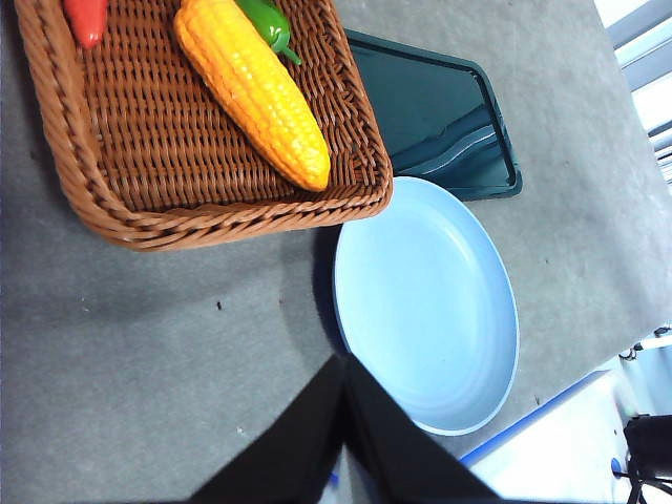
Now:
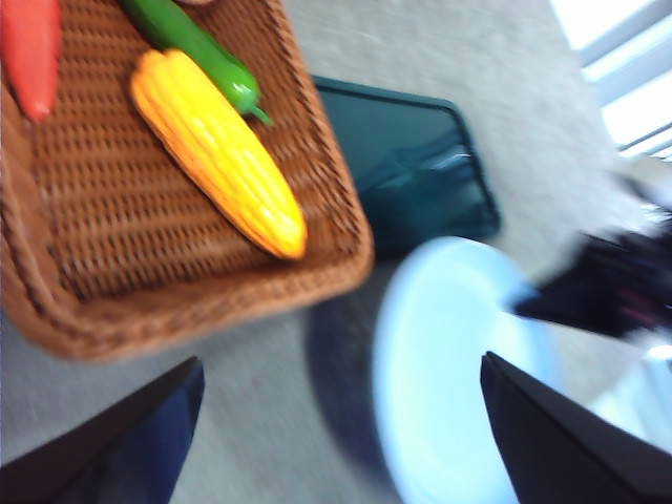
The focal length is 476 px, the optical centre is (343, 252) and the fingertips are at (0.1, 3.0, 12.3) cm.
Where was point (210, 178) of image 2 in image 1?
[245, 110]
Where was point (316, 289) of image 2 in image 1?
[341, 213]
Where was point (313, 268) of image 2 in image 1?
[338, 197]
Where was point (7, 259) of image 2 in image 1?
[70, 155]
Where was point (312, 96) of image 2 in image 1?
[340, 37]
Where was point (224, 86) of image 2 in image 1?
[261, 29]
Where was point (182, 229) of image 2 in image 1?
[217, 158]
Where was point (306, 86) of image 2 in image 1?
[335, 28]
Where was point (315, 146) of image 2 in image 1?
[343, 86]
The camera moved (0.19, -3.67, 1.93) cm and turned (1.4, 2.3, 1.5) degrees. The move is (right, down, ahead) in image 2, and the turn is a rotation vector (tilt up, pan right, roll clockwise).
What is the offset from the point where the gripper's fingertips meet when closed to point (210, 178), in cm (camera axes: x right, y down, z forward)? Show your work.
In image 1: (245, 110)
Lens distortion: small
Corrected for the turn = (245, 110) rotated by (-1.4, -2.3, -1.5) degrees = (222, 124)
Parallax in y = 124 - 178 = -54 px
Pixels from centre = 124 - 252 = -128 px
Depth = (focal length · move down - pixels from centre · move ahead) / parallax = (476 · (-3.67) - (-128) · 1.93) / (-54) = (-1746.92 - (-247.04)) / (-54) = -1499.88 / (-54) = 27.8 cm
Right of the camera = (x - centre x) · depth / focal length = (210 - 343) · 27.8 / 476 = -7.8 cm
Down from the camera = (y - centre y) · depth / focal length = (178 - 252) · 27.8 / 476 = -4.3 cm
Offset = (right, down, depth) - fingertips = (-7.8, -4.3, 27.8) - (0.1, 3.0, 12.3) = (-7.9, -7.3, 15.5) cm
Between the fingers? no
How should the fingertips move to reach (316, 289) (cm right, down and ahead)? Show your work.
In image 1: (341, 213)
Lens distortion: small
Corrected for the turn = (341, 213) rotated by (-1.4, -2.3, -1.5) degrees = (321, 225)
Parallax in y = 225 - 289 = -64 px
Pixels from centre = 225 - 252 = -27 px
Depth = (focal length · move down - pixels from centre · move ahead) / parallax = (476 · (-3.67) - (-27) · 1.93) / (-64) = (-1746.92 - (-52.11)) / (-64) = -1694.81 / (-64) = 26.5 cm
Right of the camera = (x - centre x) · depth / focal length = (316 - 343) · 26.5 / 476 = -1.5 cm
Down from the camera = (y - centre y) · depth / focal length = (289 - 252) · 26.5 / 476 = 2.1 cm
Offset = (right, down, depth) - fingertips = (-1.5, 2.1, 26.5) - (0.1, 3.0, 12.3) = (-1.6, -0.9, 14.2) cm
Between the fingers? no
